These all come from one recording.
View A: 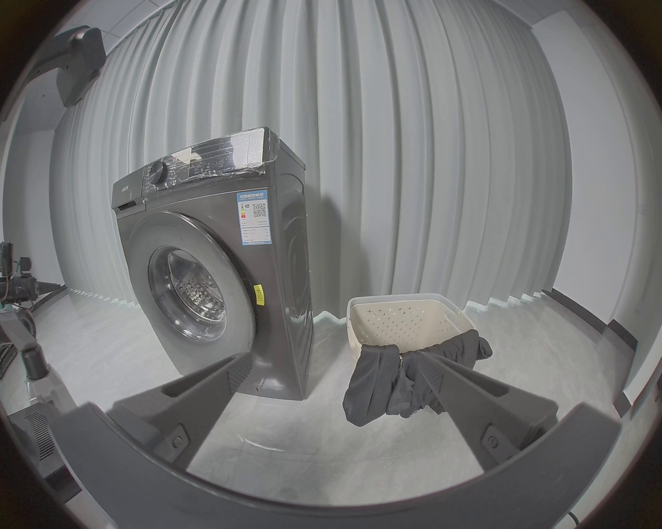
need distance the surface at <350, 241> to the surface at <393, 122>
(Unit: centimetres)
62.9
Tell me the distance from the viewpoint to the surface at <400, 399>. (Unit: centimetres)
40.5
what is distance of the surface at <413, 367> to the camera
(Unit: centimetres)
39.9
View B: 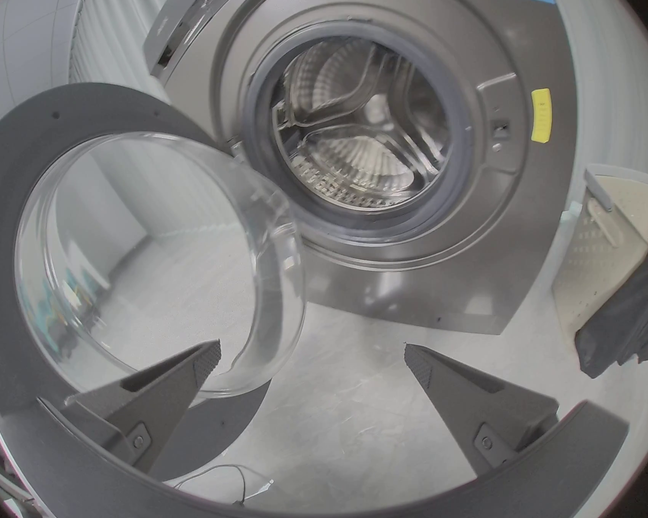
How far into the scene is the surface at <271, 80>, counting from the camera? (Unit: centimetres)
20.0
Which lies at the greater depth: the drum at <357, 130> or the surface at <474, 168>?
drum at <357, 130>
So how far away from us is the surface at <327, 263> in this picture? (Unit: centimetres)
44.5
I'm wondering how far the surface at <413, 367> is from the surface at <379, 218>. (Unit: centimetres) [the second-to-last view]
69.9
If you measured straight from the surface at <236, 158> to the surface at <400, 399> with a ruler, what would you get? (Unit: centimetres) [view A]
70.6
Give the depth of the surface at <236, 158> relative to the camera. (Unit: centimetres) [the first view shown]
29.7
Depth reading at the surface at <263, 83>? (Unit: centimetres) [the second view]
20.1
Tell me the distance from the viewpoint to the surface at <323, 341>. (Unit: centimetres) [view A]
90.6
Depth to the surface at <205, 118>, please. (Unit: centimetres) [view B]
27.0
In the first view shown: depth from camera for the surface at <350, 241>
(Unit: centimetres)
91.4
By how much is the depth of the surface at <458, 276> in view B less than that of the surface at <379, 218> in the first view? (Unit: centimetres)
57.4
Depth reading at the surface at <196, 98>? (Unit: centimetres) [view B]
24.1
